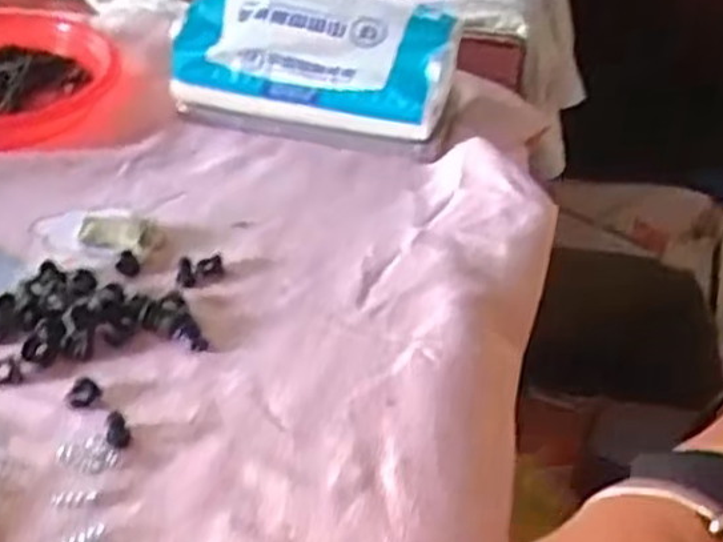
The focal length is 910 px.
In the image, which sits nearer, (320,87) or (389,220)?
(389,220)

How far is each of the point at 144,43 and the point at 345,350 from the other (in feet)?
1.155

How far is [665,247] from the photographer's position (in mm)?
1124

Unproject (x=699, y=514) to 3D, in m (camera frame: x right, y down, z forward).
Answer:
(0.095, 0.070, 0.268)

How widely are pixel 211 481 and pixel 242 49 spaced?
304 millimetres

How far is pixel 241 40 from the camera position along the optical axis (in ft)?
1.825

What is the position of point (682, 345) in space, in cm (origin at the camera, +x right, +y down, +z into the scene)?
(38.0, 9.2, 114.2)

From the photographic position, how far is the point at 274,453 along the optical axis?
1.164 ft

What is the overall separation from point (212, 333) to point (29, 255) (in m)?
0.114

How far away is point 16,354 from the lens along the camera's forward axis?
0.385 m

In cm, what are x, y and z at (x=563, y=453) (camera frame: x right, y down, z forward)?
(16.2, 15.0, 75.6)

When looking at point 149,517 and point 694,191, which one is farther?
point 694,191

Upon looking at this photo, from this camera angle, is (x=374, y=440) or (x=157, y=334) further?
(x=157, y=334)

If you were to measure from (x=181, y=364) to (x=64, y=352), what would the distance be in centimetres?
5.1

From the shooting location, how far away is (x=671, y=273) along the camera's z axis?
1.129 meters

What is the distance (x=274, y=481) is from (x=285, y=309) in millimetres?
106

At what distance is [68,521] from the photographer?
317 mm

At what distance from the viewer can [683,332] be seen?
1.138 meters

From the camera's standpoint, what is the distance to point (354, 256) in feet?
1.535

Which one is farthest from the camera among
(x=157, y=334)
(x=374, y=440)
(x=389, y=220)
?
(x=389, y=220)

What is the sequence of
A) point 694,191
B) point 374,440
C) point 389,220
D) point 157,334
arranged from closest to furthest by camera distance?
point 374,440, point 157,334, point 389,220, point 694,191

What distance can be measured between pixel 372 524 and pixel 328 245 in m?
0.177

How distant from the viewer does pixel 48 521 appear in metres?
0.317
